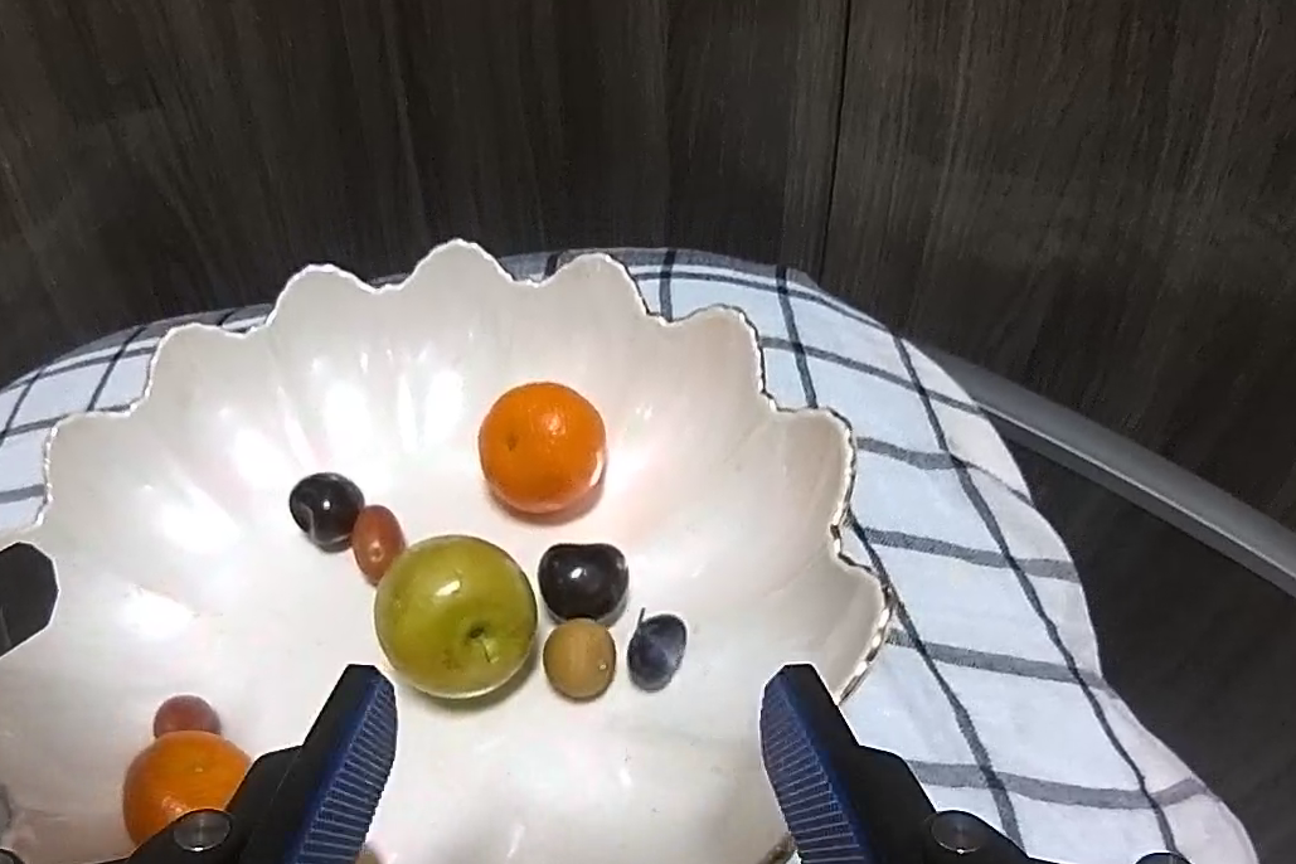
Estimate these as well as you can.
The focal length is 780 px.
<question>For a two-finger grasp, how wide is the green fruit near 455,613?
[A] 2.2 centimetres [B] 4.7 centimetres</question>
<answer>[B]</answer>
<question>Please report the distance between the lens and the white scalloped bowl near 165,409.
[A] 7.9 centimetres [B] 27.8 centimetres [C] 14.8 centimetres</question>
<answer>[B]</answer>
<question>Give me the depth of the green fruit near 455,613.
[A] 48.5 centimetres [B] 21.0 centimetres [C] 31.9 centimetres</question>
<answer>[B]</answer>
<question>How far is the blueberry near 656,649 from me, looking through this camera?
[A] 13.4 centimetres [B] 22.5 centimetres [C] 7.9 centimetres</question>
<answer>[B]</answer>
